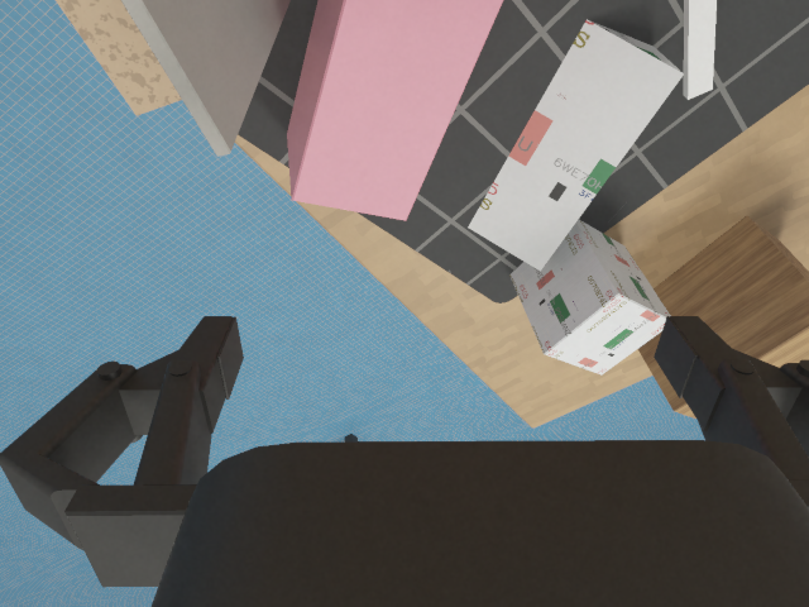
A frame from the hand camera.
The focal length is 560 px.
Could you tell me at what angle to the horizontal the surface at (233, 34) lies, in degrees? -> 77 degrees
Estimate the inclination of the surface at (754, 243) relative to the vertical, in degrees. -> 0 degrees
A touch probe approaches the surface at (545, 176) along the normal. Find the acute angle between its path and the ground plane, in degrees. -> 55 degrees
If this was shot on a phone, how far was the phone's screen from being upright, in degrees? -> 42 degrees
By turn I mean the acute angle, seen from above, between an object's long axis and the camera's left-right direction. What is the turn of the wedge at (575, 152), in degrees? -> 68 degrees
